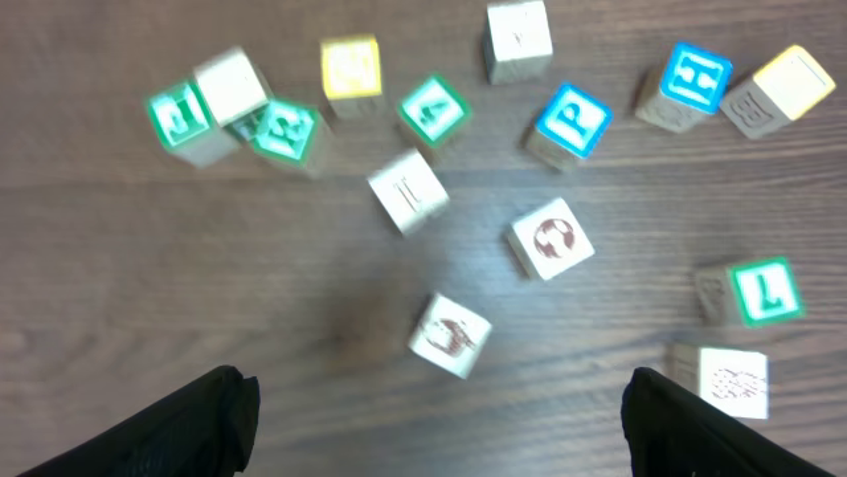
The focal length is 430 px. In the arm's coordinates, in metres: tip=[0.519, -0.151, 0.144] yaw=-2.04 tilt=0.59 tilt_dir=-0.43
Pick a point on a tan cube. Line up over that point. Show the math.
Tan cube: pixel (732, 383)
Spot straight below the gripper: (428, 340)
Offset right in the picture ≈ 0.145 m
Offset up in the picture ≈ -0.019 m
Picture right, in the arm's axes = (cos(yaw), sin(yaw)) = (cos(-2.04), sin(-2.04)) = (-0.452, -0.892)
Picture up, in the arm's axes = (-sin(yaw), cos(yaw)) = (0.892, -0.452)
Move = offset right × picture right + offset up × picture up = 0.145 × (-0.452, -0.892) + (-0.019) × (0.892, -0.452) = (-0.082, -0.121) m
Target = tip + move = (0.519, -0.151) + (-0.082, -0.121) = (0.437, -0.272) m
Distance to move = √((-0.082)² + (-0.121)²) = 0.146 m
Lined up already (within 0.02 m)? 0.146 ≥ 0.02, so no
